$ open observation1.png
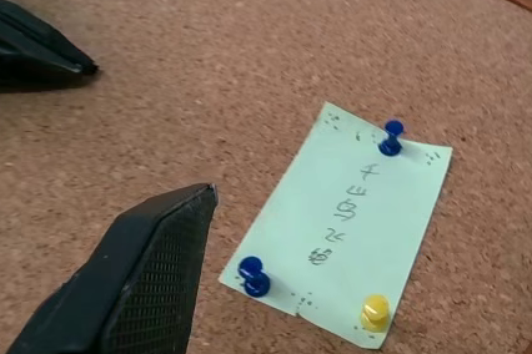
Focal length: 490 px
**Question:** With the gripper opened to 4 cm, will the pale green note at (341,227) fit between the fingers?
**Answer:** no

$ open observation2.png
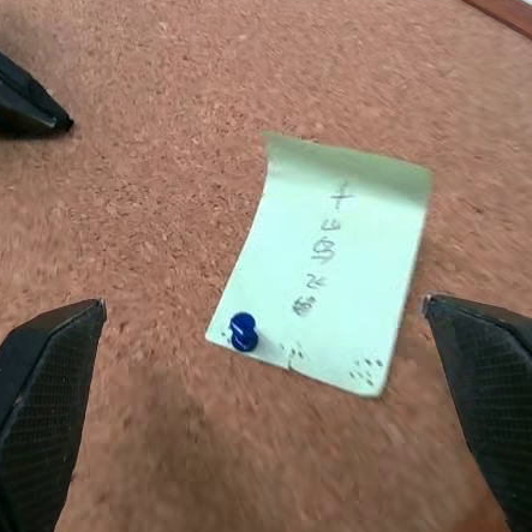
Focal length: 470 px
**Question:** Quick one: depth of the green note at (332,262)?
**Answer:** 14.9 cm

